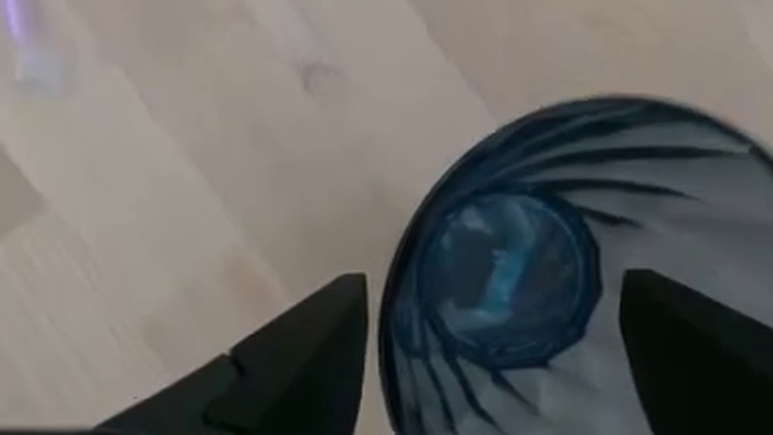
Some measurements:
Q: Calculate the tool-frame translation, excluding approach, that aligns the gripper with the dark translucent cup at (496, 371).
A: Move 13 mm right and 86 mm down.
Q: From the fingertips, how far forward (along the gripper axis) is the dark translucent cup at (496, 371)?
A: Close to 96 mm.
